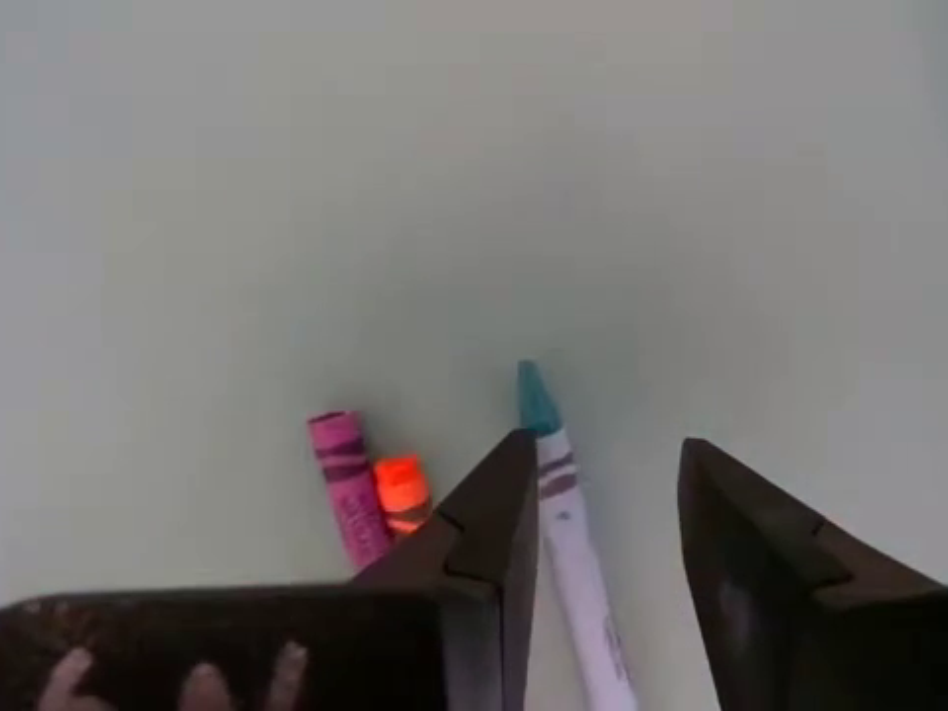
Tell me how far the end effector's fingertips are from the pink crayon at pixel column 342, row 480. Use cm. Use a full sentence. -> From the end effector fingertips to the pink crayon at pixel column 342, row 480 it is 4.4 cm.
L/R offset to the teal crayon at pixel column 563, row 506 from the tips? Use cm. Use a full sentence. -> Measured sideways from the fingers, the position of the teal crayon at pixel column 563, row 506 is 0.9 cm to the left.
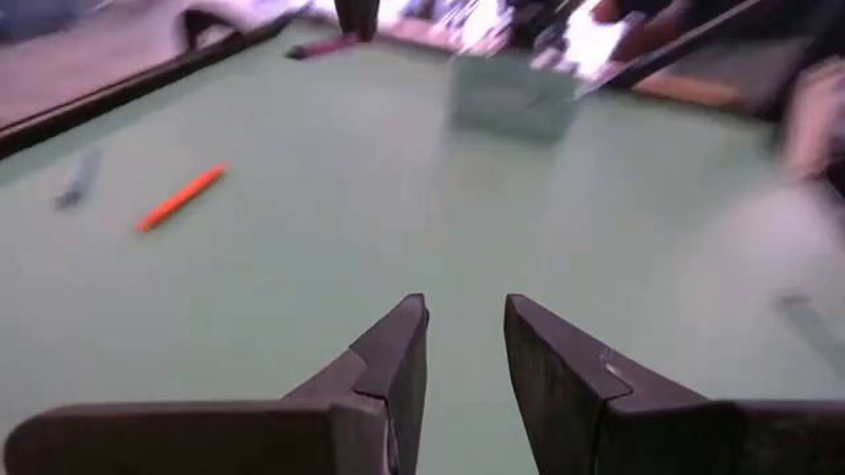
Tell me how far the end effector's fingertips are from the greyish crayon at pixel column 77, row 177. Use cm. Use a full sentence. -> From the end effector fingertips to the greyish crayon at pixel column 77, row 177 it is 34.5 cm.
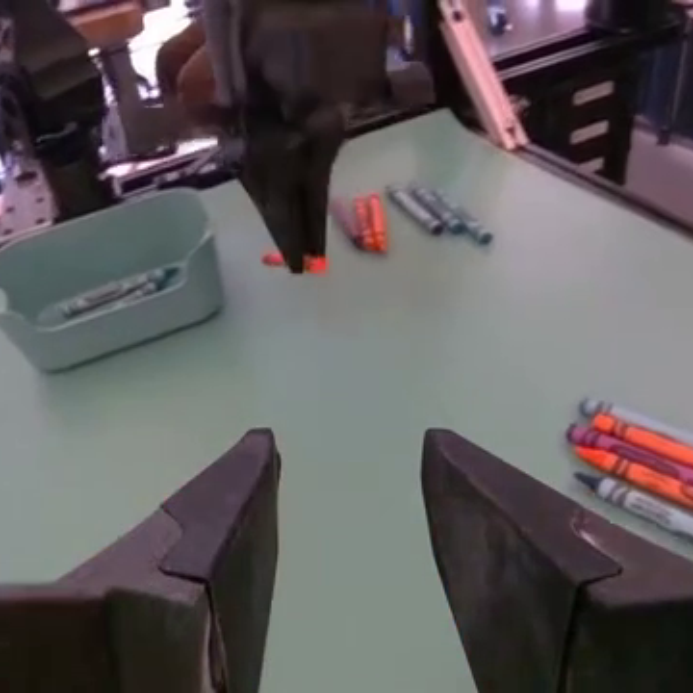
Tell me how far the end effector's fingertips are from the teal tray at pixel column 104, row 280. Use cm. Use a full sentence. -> From the end effector fingertips to the teal tray it is 41.3 cm.
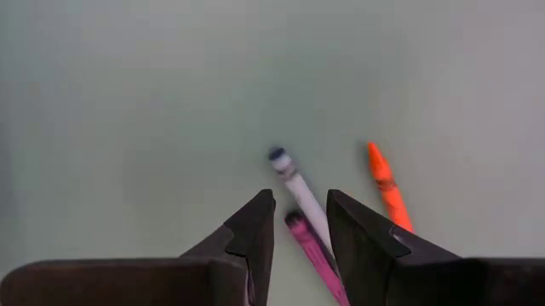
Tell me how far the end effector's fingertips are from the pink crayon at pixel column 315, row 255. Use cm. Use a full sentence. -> From the end effector fingertips to the pink crayon at pixel column 315, row 255 it is 2.9 cm.
